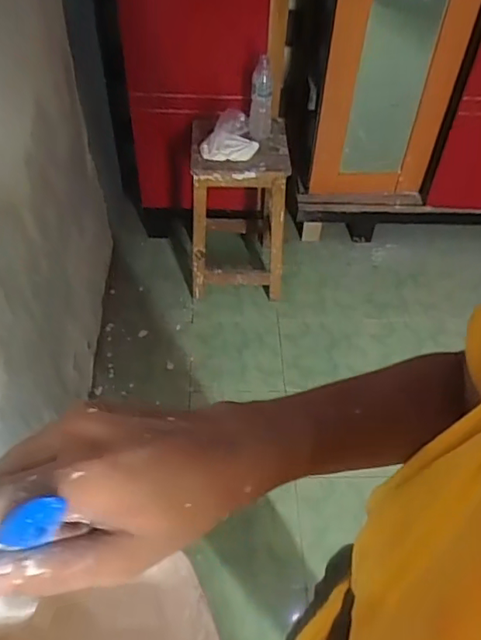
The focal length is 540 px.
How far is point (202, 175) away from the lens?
1.651 m

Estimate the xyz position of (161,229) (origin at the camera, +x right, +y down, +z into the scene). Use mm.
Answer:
(-329, -375, 2313)

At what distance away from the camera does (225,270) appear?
1.921m

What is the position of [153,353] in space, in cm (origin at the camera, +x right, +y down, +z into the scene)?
(-28.4, 11.3, 179.0)

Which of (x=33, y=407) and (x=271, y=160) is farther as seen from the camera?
(x=271, y=160)

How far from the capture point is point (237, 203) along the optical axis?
2.005m

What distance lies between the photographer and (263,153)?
171.9 cm

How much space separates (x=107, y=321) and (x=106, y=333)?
0.042 metres

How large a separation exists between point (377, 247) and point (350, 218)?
0.534 ft

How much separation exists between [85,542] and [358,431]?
0.187 m

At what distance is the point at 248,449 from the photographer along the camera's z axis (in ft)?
0.906

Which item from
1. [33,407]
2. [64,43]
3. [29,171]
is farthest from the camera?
[64,43]

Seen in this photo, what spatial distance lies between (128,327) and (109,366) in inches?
6.57

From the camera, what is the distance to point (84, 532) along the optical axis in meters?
0.224

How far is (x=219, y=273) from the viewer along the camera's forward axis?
1919 mm

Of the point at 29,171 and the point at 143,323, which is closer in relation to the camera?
the point at 29,171

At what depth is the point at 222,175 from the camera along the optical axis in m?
1.642

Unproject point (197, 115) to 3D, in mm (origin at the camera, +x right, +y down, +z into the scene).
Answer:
(-140, -665, 1836)

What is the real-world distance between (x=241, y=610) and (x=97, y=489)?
1.215 metres

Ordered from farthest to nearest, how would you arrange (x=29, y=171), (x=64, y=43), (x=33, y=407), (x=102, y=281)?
1. (x=102, y=281)
2. (x=64, y=43)
3. (x=29, y=171)
4. (x=33, y=407)

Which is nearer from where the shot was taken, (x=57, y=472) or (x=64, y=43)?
(x=57, y=472)

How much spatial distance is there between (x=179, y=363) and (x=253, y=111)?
0.813m

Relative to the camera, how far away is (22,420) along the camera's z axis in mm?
1069
